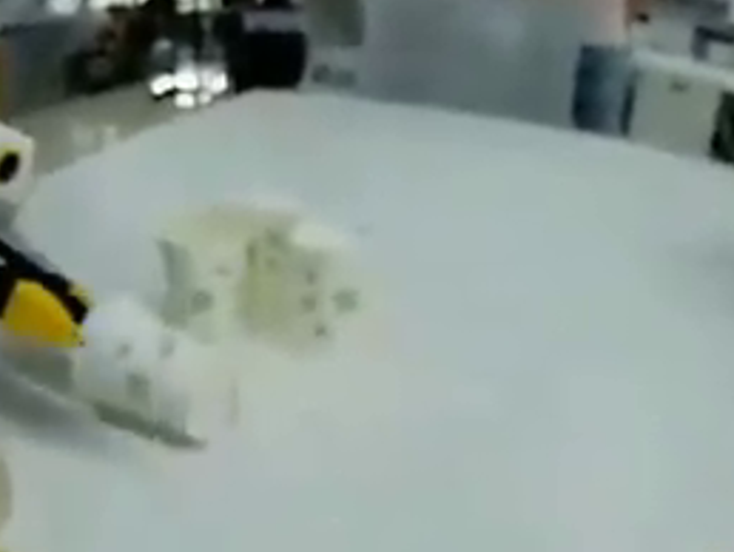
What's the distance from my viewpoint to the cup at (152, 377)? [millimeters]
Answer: 317 mm.
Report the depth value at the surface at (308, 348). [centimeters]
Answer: 42.4 cm.
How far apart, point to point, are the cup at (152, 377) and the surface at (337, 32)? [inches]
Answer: 83.6 in.
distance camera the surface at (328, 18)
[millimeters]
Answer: 2193 mm.
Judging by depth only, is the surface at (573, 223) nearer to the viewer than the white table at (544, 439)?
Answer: No.
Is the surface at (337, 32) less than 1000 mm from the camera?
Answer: No.
